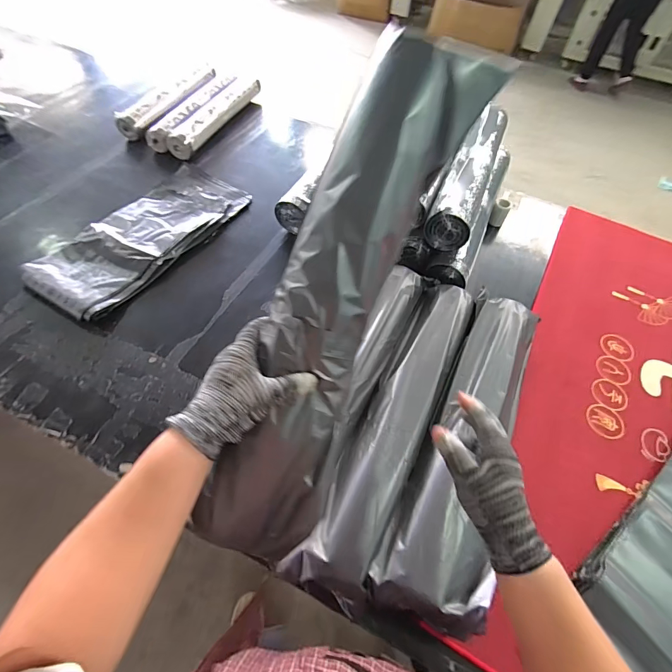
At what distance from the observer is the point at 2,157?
1034mm

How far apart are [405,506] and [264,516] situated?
27.1cm

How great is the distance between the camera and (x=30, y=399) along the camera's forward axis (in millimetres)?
686

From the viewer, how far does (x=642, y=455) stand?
712mm

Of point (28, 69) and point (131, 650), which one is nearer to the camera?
point (131, 650)

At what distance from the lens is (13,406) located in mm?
677

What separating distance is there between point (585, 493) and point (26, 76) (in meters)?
2.125

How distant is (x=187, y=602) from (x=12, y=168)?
1.393 meters

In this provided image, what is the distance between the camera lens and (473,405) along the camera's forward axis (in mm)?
435

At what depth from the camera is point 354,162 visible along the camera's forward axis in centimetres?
40.4

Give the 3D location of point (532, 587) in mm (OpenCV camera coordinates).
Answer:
(176, 226, 340)

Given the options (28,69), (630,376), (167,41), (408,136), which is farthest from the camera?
(167,41)

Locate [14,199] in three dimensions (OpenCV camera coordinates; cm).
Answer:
(-91.5, -39.0, 108.2)

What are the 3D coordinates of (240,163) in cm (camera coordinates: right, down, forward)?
(-27.1, -48.7, 107.4)

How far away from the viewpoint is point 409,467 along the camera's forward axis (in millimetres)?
605

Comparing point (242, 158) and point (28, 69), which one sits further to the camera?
point (28, 69)

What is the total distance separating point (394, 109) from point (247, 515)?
450mm

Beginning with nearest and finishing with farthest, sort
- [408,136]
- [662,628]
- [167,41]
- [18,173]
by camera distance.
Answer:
[408,136]
[662,628]
[18,173]
[167,41]

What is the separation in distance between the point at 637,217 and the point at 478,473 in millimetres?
2637

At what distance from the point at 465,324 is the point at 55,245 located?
3.128ft

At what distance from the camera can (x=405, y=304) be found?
0.791 m

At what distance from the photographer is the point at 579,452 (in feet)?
2.320

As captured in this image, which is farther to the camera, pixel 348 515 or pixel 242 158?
pixel 242 158
